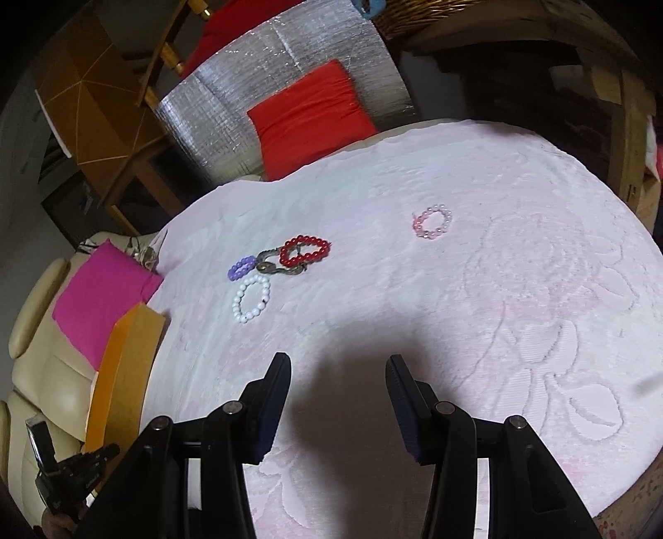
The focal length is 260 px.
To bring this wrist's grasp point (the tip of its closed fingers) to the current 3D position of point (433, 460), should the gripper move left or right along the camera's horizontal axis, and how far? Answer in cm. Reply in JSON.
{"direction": "right", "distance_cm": 2.9}

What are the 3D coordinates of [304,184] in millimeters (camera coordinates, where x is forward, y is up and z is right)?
(497, 226, -64)

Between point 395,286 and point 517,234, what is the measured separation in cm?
13.0

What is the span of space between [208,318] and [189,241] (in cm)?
47.5

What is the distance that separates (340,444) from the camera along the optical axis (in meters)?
0.154

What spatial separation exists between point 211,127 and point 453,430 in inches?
48.73

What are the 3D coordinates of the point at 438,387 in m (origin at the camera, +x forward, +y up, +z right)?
(0.149, -0.062, 0.067)

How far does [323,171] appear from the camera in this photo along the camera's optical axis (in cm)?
49.4

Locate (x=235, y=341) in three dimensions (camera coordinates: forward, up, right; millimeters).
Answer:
(271, -55, -113)

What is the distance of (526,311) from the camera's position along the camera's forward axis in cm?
14.6

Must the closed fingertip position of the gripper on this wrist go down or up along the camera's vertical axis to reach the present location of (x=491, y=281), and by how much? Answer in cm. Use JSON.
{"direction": "up", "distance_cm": 4.5}

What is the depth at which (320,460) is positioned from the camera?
0.498 ft

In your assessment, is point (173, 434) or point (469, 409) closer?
point (173, 434)

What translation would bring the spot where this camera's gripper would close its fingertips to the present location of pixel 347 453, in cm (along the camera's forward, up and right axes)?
(1.9, -7.3, 0.7)

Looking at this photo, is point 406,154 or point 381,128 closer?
point 406,154

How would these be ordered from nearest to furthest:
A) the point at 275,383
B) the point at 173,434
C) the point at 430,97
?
the point at 173,434 < the point at 275,383 < the point at 430,97

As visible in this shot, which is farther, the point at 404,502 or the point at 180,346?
the point at 180,346

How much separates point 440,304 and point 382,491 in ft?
0.467

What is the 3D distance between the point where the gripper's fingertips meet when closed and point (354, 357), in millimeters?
65

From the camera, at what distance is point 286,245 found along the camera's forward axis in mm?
316

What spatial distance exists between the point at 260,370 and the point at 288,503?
0.125m

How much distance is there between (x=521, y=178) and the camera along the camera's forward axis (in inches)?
8.87

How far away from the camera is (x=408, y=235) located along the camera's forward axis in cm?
25.6

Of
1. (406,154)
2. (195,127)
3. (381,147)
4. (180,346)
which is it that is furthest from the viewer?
(195,127)

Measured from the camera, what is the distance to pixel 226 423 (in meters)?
0.067

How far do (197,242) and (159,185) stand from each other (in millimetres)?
529

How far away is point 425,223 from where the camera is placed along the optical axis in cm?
25.4
